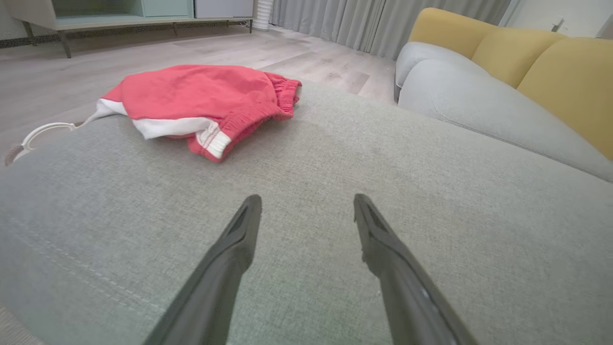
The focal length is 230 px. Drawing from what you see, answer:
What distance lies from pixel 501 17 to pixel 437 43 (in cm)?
111.8

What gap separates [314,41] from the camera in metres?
3.047

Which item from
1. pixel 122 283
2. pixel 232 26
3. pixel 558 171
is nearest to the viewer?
pixel 122 283

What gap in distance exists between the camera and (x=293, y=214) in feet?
0.613

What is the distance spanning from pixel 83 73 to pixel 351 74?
1.870m

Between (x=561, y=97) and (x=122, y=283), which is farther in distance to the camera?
(x=561, y=97)

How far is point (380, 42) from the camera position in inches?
124.47

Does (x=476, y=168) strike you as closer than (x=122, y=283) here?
No

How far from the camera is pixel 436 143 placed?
31.1 centimetres

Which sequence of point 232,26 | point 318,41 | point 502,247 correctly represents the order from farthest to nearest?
1. point 318,41
2. point 232,26
3. point 502,247

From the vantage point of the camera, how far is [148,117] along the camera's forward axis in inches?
8.10

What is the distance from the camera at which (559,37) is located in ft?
3.816

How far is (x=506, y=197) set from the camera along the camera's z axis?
0.243 metres

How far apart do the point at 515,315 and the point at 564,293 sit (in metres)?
0.058

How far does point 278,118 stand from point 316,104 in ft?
0.366

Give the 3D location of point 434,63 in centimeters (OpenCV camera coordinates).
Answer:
(66.0, -62.0, 119.4)

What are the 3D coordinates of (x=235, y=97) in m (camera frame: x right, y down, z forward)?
(-0.085, -0.101, 0.277)

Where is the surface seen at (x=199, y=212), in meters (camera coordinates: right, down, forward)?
(-0.081, 0.022, 0.177)

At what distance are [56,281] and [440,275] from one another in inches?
10.31

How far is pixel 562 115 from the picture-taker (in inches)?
35.42

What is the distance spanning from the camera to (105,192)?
17.9 cm

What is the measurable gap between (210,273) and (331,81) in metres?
1.903
